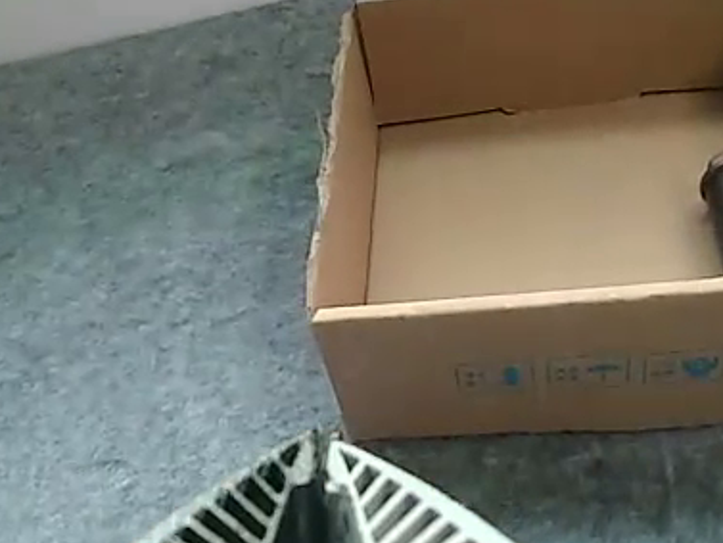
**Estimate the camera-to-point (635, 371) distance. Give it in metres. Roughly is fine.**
Approx. 0.21 m.

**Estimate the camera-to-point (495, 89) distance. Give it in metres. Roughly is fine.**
Approx. 0.32 m.

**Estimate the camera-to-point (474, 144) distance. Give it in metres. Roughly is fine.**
Approx. 0.32 m.

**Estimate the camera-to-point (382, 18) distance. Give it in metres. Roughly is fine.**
Approx. 0.31 m.

